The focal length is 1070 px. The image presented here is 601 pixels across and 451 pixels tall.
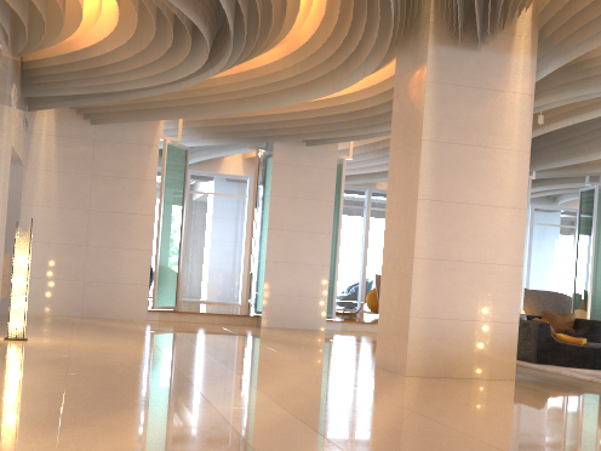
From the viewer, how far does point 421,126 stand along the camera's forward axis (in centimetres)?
1140

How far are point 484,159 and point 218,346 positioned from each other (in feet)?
15.6

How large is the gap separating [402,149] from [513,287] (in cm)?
198

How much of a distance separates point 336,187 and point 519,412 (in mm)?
13620

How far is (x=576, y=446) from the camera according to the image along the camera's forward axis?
21.5 ft

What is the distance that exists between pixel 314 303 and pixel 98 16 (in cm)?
848

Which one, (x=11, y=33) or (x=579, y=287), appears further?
(x=579, y=287)

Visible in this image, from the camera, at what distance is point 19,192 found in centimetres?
1960

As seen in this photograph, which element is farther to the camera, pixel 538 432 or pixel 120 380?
pixel 120 380

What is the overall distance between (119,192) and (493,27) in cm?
1055

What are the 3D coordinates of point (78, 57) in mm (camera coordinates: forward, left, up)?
(16011, 3119, 2373)

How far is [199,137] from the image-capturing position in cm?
2194

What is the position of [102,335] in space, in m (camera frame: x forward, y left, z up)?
(15.17, 2.68, -1.51)

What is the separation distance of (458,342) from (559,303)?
13.9 meters

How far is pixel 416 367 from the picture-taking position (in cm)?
1123

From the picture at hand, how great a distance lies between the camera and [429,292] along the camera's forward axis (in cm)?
1129

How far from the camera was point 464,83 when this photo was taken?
11455 mm

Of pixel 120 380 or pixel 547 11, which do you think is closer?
pixel 120 380

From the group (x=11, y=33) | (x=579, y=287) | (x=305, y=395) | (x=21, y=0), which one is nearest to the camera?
(x=305, y=395)

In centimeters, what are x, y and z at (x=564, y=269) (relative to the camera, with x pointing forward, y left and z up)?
(3008, -751, -125)

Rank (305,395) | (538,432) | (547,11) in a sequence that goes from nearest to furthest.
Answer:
(538,432), (305,395), (547,11)

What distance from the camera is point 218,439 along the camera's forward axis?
616 cm

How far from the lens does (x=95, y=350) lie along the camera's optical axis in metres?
12.2
